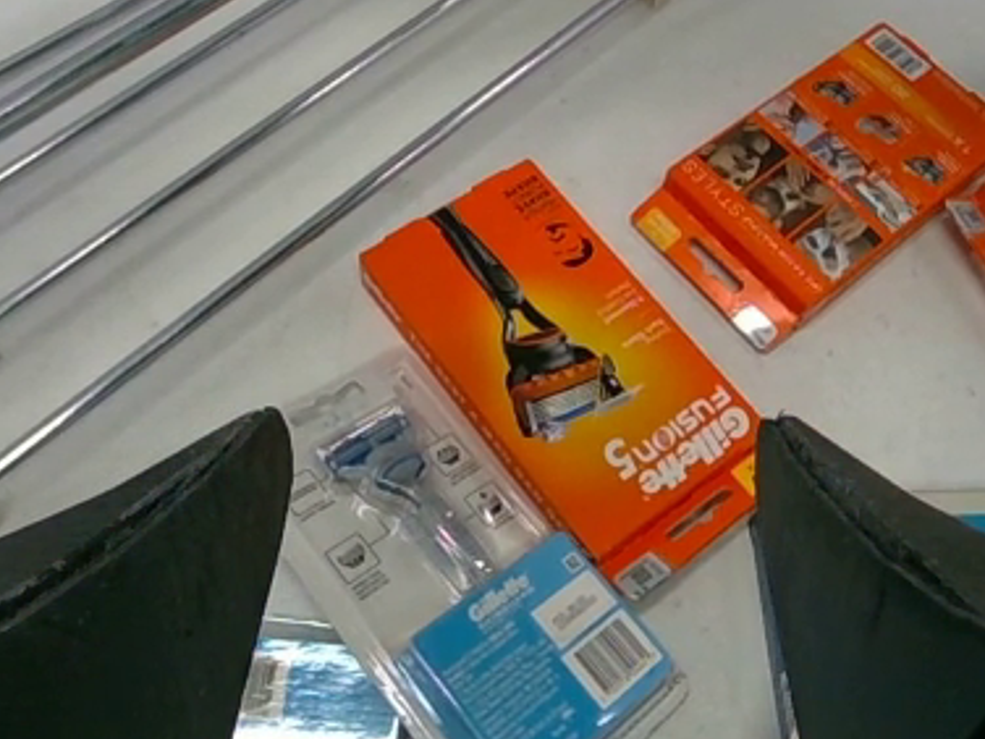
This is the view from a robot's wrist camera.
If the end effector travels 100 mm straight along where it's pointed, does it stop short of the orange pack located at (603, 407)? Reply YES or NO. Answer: YES
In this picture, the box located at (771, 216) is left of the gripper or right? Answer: right
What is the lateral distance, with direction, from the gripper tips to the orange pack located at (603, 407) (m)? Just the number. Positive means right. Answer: 0.021
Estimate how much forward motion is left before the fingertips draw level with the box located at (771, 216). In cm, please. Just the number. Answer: 27.4
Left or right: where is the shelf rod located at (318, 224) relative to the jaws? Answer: left
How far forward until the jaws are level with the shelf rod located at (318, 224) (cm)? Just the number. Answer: 26.1
